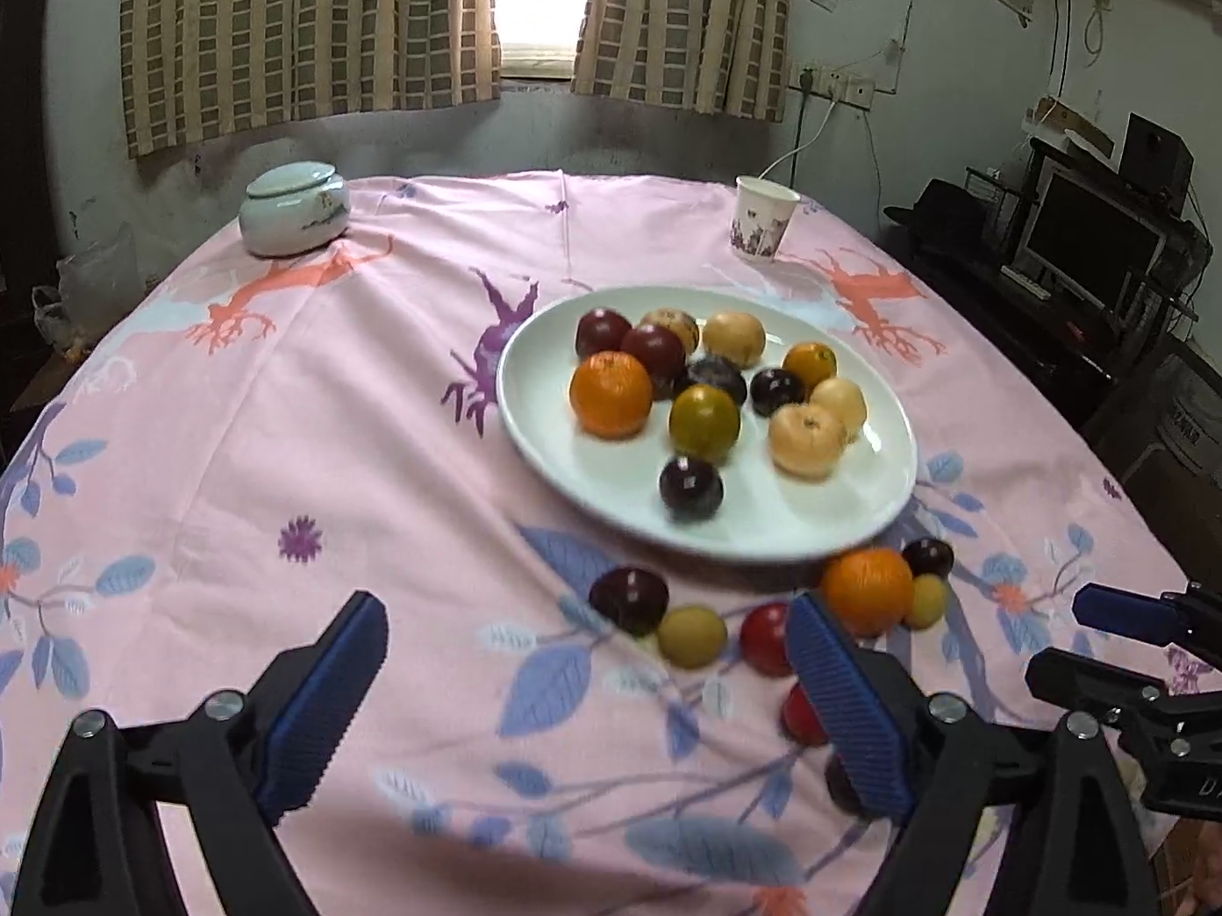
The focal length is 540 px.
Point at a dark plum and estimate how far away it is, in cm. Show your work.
Pixel: (690, 487)
Edges: (691, 458), (691, 523)
Size in the image = 523 - 458 = 65 px
Actual size ≈ 3.3 cm
Distance from the camera = focal length × actual size / size in the image = 540 × 3.3 / 65 = 27.4 cm
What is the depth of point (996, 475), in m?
0.306
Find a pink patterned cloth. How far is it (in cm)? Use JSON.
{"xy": [232, 461], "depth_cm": 27.5}
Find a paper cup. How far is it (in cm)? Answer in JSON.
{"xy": [762, 218], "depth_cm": 50.8}
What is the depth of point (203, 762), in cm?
5.2
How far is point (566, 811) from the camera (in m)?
0.161
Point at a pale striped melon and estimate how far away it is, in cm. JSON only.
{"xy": [807, 439], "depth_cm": 27.9}
